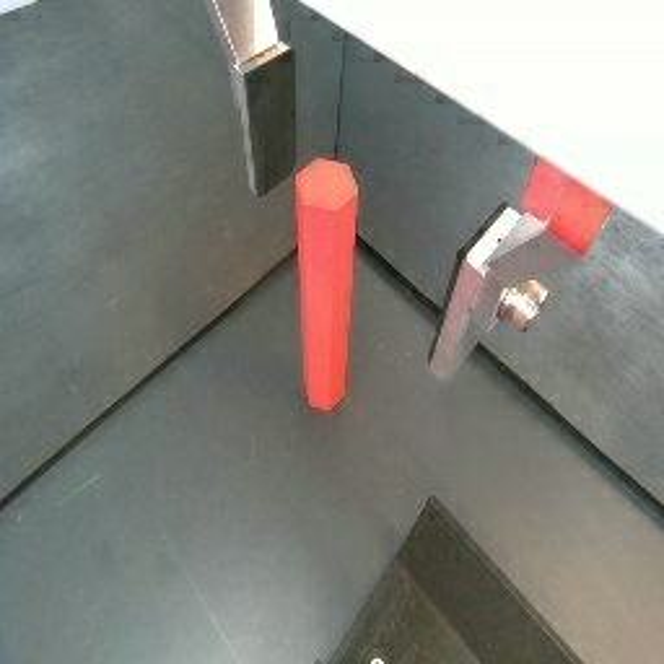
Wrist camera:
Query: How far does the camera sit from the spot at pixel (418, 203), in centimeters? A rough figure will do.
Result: Approximately 36 centimeters
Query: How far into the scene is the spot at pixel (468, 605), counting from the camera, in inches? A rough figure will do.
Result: Approximately 9 inches
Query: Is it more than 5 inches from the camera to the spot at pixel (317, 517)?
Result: Yes
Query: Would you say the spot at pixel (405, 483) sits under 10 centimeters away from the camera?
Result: No
